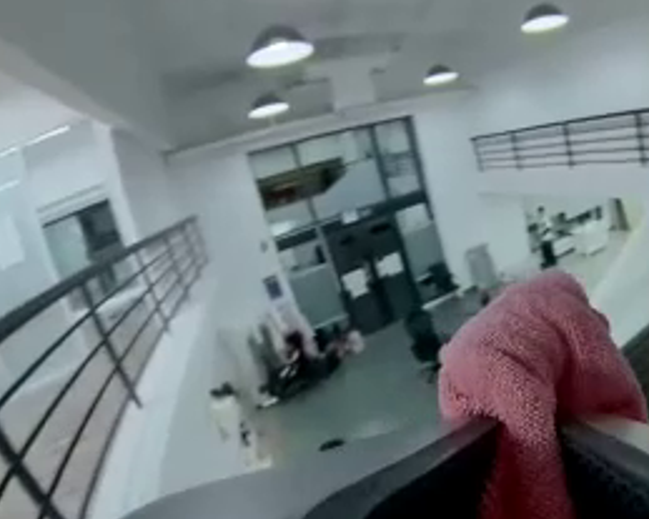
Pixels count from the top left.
Of the surface at (191, 244) and the surface at (592, 106), which lies nearer to the camera? Reply in plain English. -> Of the surface at (191, 244) and the surface at (592, 106), the one in front from the camera's view is the surface at (592, 106).
What distance is the surface at (271, 429) from the camera at? Reply in plain English. -> The distance from the camera to the surface at (271, 429) is 6.80 metres.
Figure out whether the surface at (372, 23) or the surface at (274, 196) is nearer the camera. Reply in plain English. -> Between the surface at (274, 196) and the surface at (372, 23), the one closer to the camera is the surface at (372, 23).
Estimate the camera's range to the surface at (254, 206). Reply in plain English. -> Along the camera's viewing axis, the surface at (254, 206) is 7.66 metres out.
